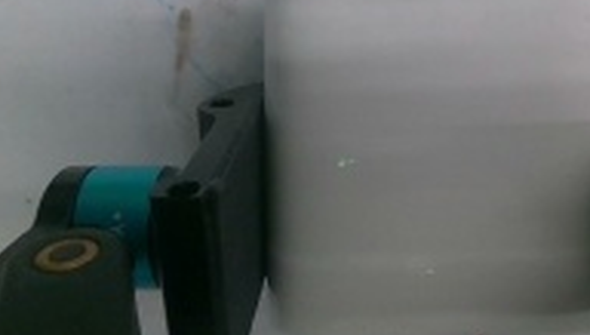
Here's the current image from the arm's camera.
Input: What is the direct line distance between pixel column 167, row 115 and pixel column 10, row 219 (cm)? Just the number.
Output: 3
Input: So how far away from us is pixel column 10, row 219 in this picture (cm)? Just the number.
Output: 12
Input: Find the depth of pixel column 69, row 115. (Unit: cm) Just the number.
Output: 11
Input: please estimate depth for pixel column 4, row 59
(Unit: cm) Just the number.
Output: 11
